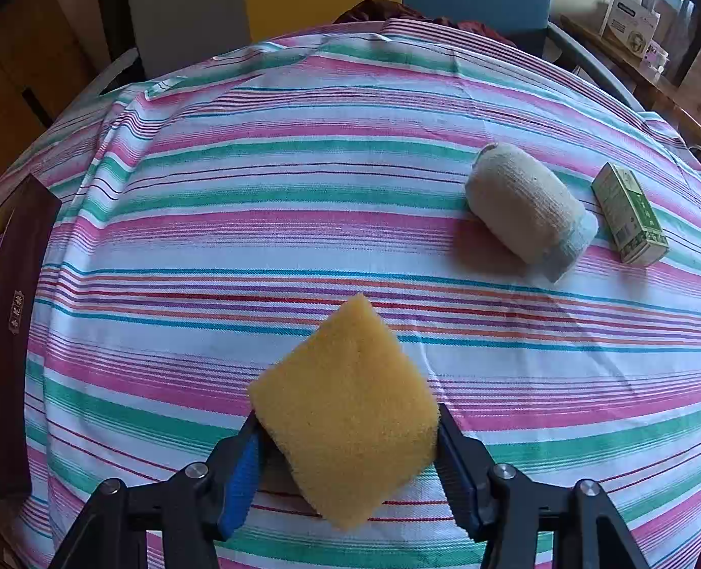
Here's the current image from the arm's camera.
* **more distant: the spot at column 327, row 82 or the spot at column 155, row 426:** spot at column 327, row 82
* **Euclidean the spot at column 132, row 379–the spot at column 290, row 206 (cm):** 13.6
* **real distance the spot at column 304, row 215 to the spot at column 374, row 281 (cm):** 5.9
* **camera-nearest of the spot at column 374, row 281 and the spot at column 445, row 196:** spot at column 374, row 281
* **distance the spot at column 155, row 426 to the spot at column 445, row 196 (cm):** 21.0
